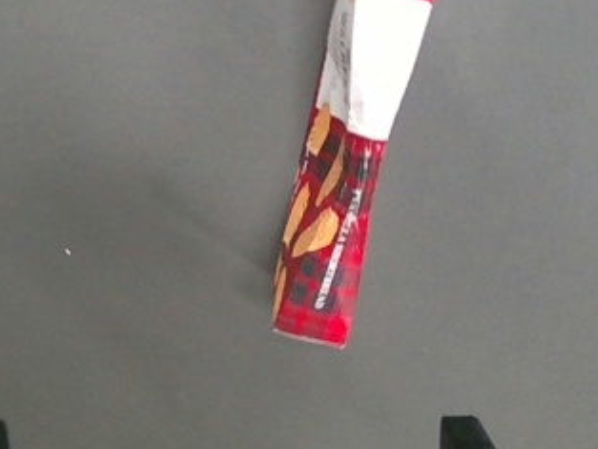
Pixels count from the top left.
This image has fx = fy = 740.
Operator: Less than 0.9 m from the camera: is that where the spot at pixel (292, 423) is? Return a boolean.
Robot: true
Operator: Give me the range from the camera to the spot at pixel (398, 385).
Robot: About 0.54 m from the camera.
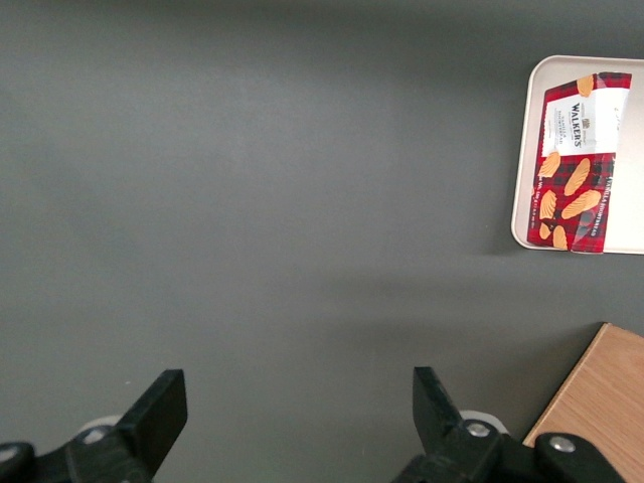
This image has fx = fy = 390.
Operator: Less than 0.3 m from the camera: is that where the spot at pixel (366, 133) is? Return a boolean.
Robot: false
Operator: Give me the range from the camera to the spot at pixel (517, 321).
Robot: About 0.59 m from the camera.
